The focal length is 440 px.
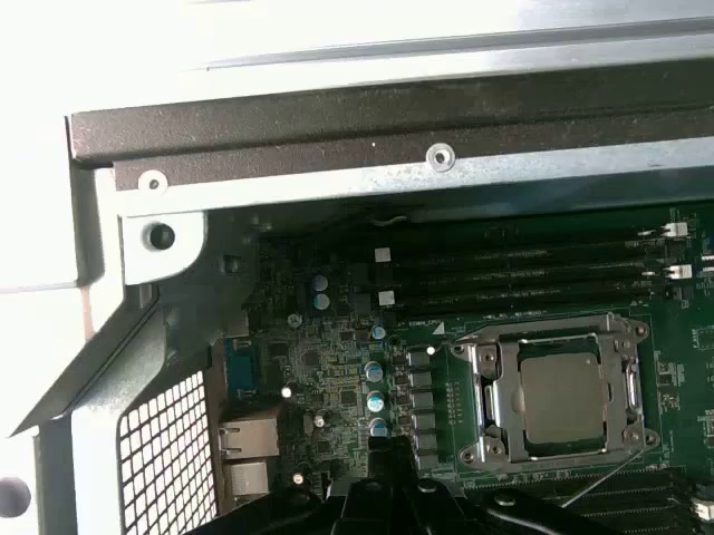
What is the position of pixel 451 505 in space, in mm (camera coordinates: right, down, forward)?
(21, 53, 100)

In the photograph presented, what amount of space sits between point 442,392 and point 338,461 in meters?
0.064

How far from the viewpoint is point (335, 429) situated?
224 millimetres

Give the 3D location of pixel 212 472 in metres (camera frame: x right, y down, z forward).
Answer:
(-0.062, 0.085, 0.187)

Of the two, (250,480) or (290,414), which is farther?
(290,414)

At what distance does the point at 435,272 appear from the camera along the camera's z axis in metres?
0.225

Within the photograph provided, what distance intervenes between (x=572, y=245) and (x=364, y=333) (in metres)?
0.117

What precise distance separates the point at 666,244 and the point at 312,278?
0.605ft

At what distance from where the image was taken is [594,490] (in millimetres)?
224

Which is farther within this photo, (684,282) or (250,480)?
(684,282)

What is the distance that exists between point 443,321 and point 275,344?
86mm

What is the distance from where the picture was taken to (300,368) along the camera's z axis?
22.2 centimetres

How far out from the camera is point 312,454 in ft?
0.726

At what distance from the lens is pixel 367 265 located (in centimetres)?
22.4

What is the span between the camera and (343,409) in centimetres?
22.4

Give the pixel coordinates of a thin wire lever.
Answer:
[599,480]

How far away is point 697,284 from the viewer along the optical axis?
0.745 ft

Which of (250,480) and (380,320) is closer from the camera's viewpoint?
(250,480)
